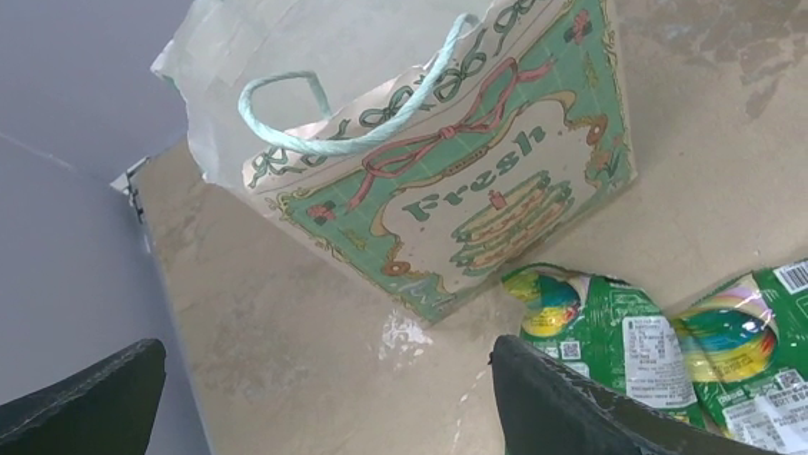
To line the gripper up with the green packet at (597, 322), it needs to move 17 cm to the right.
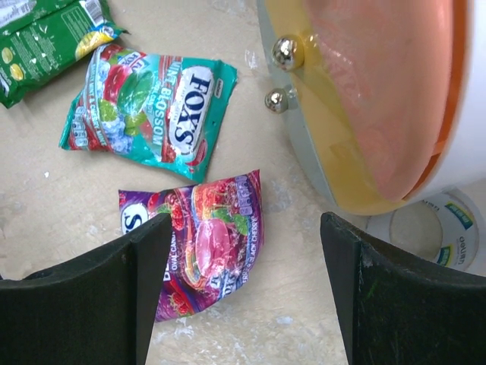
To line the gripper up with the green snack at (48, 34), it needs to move 21 cm to the left.
